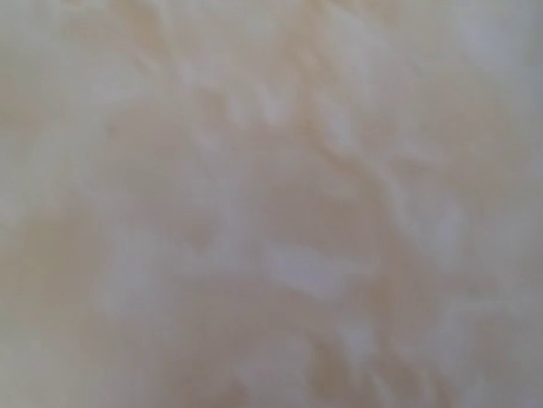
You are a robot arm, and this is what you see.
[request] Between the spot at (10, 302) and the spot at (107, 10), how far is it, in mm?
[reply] 52 millimeters
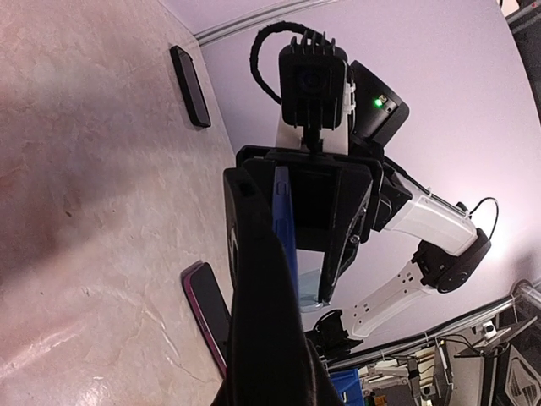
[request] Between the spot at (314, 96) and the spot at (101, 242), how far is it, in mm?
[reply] 172 millimeters
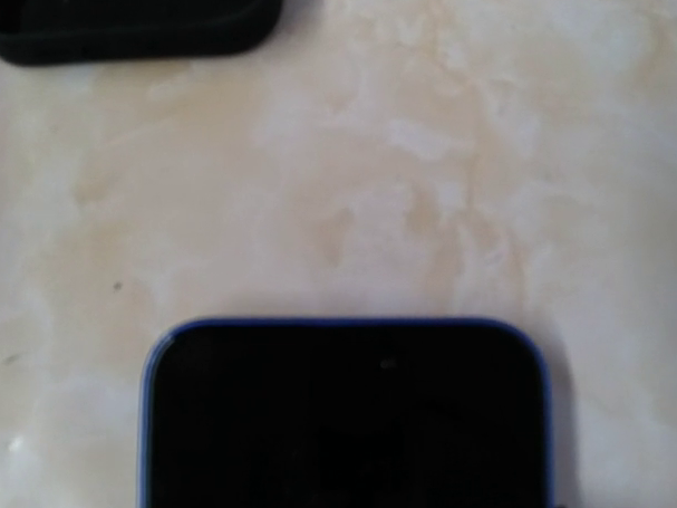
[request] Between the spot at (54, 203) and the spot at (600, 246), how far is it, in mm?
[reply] 115 millimeters
